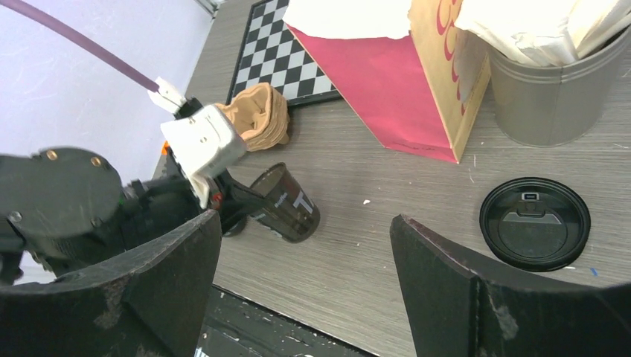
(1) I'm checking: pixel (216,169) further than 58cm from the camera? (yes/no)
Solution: No
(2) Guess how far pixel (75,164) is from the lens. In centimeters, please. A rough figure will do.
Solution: 19cm, roughly.
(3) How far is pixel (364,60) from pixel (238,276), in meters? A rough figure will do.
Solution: The distance is about 0.42m.
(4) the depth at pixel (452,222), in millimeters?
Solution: Roughly 401mm from the viewpoint.
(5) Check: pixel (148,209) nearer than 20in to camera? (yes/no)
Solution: Yes
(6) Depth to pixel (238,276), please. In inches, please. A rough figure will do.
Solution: The camera is 22in from pixel (238,276).
